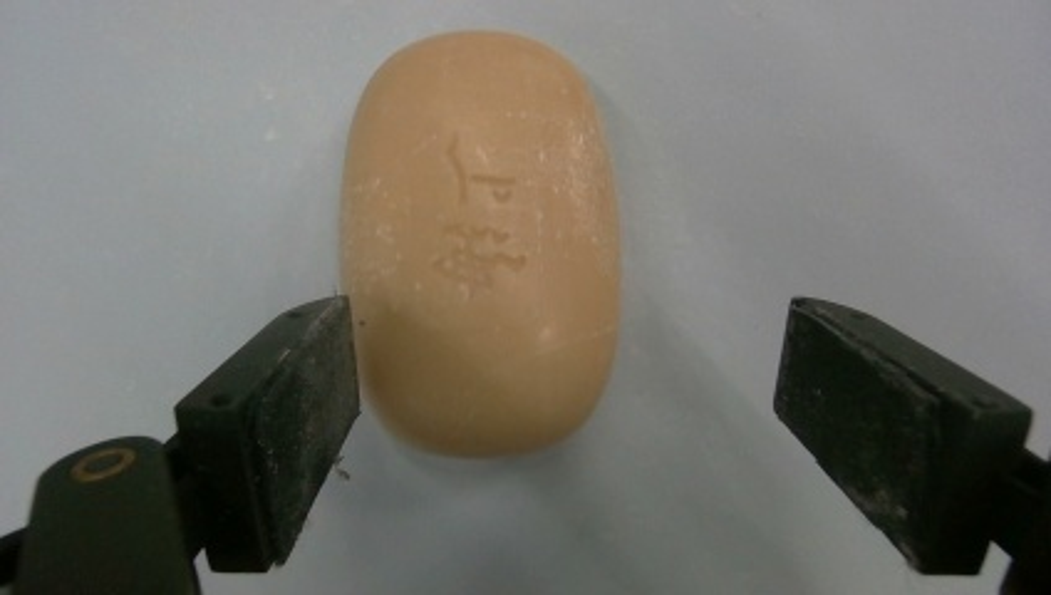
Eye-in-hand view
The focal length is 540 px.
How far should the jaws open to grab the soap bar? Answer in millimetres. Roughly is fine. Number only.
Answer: 55
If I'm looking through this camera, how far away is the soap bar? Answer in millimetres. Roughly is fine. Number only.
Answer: 102
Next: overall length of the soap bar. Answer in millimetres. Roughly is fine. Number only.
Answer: 86
